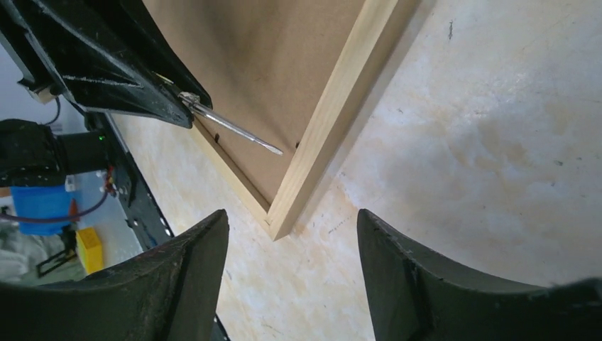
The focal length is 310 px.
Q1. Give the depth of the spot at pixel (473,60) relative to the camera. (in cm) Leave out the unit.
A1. 12.3

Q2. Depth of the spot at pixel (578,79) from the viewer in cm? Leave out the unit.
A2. 10.3

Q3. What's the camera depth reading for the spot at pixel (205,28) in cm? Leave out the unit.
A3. 23.7

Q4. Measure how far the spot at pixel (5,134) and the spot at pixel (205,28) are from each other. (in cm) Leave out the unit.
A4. 34.5

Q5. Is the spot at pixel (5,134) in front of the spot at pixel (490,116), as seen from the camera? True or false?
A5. false

